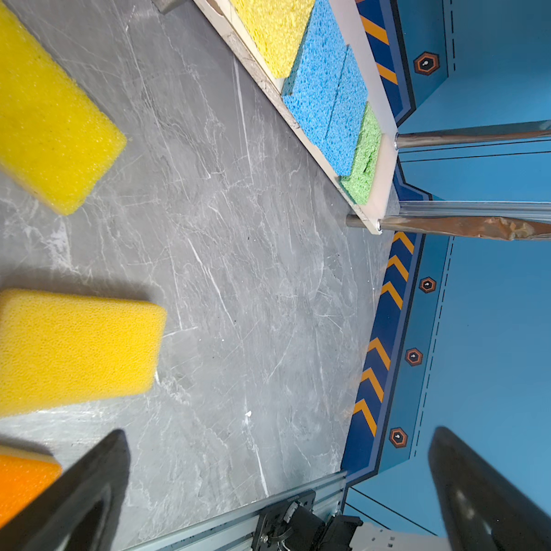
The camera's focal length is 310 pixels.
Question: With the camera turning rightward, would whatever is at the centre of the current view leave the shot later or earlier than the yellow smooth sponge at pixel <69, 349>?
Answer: Later

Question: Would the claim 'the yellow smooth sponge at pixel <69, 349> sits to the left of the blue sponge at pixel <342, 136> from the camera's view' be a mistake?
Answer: No

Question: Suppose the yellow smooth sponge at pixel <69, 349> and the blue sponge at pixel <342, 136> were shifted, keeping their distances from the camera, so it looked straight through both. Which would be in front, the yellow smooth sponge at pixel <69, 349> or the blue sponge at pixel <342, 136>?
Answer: The yellow smooth sponge

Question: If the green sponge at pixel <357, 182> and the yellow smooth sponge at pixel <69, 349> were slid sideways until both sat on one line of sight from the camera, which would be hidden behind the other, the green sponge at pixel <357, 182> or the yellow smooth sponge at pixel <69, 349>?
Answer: The green sponge

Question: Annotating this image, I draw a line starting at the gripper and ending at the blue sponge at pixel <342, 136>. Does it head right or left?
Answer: Right

